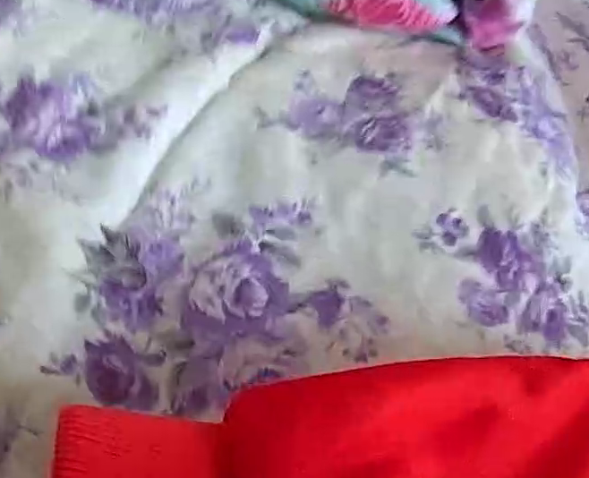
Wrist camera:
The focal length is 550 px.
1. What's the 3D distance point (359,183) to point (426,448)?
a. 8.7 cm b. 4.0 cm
a. 8.7 cm
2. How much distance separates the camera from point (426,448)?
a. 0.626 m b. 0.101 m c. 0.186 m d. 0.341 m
b. 0.101 m
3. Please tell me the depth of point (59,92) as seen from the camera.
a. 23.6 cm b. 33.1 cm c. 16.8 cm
c. 16.8 cm
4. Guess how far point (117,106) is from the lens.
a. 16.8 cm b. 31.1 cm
a. 16.8 cm
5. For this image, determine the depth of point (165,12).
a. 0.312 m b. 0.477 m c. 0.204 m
c. 0.204 m
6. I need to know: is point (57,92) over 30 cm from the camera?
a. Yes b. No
b. No
